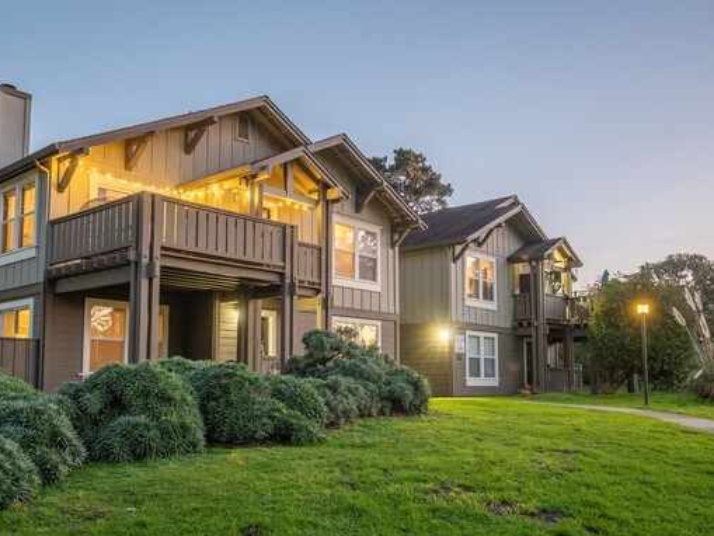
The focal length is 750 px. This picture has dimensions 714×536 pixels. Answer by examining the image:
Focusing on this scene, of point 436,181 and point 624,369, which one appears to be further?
point 436,181

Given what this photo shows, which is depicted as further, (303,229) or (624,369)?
(624,369)

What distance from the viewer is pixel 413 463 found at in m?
7.63

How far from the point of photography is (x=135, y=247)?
41.6ft

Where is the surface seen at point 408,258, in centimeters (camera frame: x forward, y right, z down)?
(2561, 177, -31)

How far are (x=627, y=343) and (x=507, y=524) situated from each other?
19.1 meters

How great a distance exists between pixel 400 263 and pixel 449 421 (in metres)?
14.4

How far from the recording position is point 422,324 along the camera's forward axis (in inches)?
979

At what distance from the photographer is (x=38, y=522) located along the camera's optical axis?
5.44m

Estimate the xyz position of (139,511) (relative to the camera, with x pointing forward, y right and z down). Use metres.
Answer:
(5.77, -1.67, 1.87)

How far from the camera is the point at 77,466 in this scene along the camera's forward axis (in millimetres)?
6920

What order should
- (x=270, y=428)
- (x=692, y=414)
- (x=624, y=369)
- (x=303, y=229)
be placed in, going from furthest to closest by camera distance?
(x=624, y=369) → (x=303, y=229) → (x=692, y=414) → (x=270, y=428)

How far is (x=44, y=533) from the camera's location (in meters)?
5.21

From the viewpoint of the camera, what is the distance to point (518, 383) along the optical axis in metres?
27.0

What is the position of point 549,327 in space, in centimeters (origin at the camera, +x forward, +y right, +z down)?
(2761, 702, 218)

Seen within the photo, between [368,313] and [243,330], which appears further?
[368,313]

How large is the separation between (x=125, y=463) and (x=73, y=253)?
7584mm

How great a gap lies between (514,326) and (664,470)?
19.2 metres

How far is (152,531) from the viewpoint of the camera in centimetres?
533

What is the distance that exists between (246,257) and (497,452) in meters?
7.49

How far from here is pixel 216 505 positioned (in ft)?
19.5

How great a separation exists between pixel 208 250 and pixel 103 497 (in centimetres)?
803

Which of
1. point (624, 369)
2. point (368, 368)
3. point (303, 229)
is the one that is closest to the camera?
point (368, 368)
